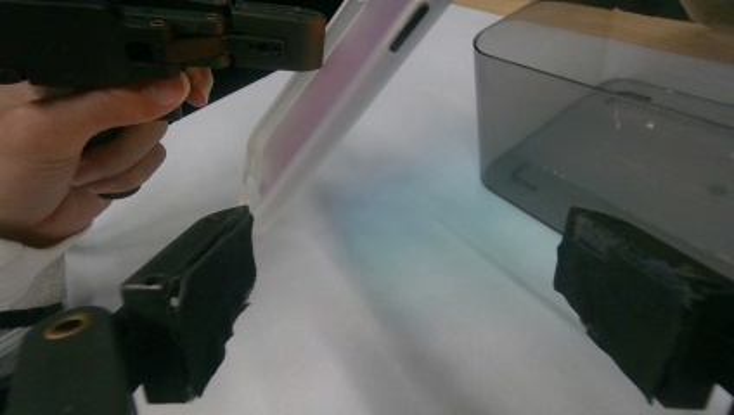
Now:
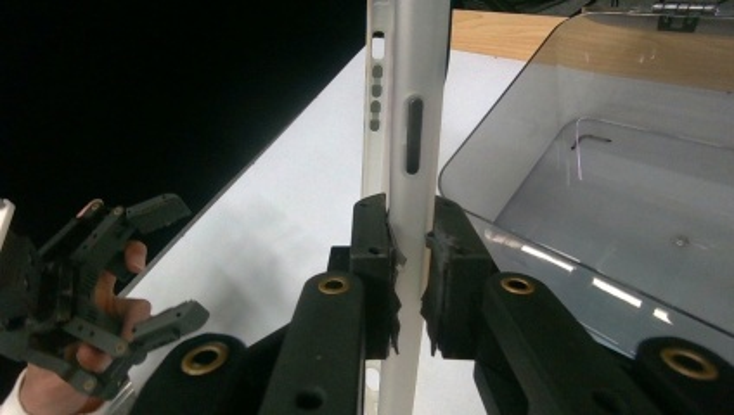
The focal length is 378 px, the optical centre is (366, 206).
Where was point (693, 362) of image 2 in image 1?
on the gripper
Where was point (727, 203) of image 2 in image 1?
out of view
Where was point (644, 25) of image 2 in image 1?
out of view
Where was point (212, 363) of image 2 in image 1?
on the gripper
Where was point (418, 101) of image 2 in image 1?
moved
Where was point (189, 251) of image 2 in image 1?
[175, 139]
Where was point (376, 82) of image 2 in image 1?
out of view
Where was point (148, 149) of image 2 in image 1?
hidden
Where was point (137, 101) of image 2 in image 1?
out of view
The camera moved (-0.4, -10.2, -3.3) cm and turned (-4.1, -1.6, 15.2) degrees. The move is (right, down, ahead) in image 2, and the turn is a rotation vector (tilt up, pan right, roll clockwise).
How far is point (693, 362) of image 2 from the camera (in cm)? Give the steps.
Match in image 1: it moves with the camera, so can't triangulate
Depth by eye: about 5.6 cm
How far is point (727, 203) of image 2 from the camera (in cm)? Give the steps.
Match in image 1: out of view, so can't triangulate
Depth by eye: about 24.2 cm
